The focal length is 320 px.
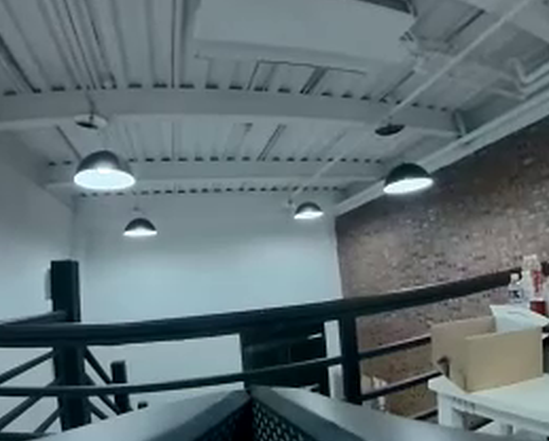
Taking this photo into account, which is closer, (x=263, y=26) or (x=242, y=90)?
(x=263, y=26)

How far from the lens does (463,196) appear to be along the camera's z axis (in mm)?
4099

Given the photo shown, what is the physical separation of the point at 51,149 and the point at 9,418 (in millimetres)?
3799

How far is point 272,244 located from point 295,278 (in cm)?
83.3

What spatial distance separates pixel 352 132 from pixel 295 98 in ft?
4.764

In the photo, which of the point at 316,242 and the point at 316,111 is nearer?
the point at 316,111

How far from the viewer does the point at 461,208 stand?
415.3 centimetres

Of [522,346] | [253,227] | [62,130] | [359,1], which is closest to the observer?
[522,346]

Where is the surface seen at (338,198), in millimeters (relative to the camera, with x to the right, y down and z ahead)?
(1366, -479, 6808)

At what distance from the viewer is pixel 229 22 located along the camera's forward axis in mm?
1837

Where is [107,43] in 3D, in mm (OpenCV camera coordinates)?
(-1328, -1443, 2188)

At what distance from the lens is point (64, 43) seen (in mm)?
2050

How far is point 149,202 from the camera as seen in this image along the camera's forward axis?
18.921ft

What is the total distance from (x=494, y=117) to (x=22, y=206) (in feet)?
19.633

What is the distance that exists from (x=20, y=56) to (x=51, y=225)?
2.941m

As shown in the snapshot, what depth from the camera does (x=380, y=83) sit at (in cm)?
328.5

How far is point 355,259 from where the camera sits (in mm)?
6572

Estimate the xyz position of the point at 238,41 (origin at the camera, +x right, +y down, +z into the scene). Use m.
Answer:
(-0.234, -1.237, 2.027)

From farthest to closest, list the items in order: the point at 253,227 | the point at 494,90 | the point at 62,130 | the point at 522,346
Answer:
the point at 253,227
the point at 62,130
the point at 494,90
the point at 522,346

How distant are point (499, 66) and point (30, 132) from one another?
17.098 feet

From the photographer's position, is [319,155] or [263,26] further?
[319,155]

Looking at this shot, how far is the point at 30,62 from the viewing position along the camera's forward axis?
2.136m

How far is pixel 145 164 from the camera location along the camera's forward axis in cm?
455.3
